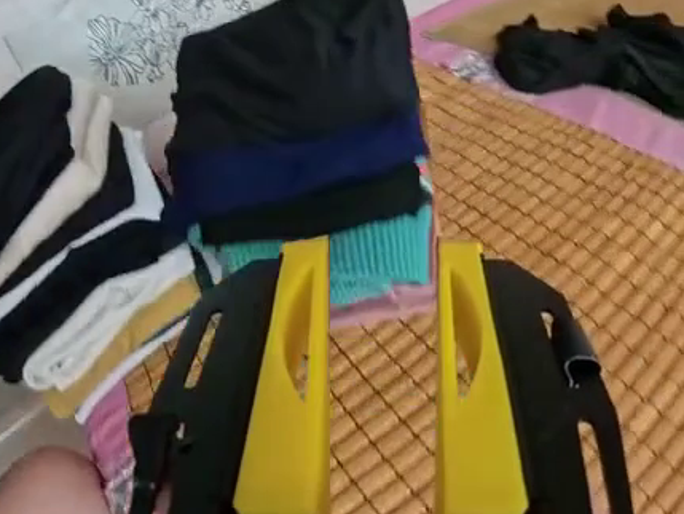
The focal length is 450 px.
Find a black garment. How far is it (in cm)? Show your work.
Position in the image: (399, 192)
Edges: (208, 244), (421, 185)
Size in the image = √((421 - 208)² + (244 - 185)²) = 221 px
Real size ≈ 23.1 cm
Distance from the camera = focal length · real size / size in the image = 450 · 23.1 / 221 = 47.0 cm
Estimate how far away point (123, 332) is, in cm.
50.4
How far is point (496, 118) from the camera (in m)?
0.73
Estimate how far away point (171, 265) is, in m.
0.49
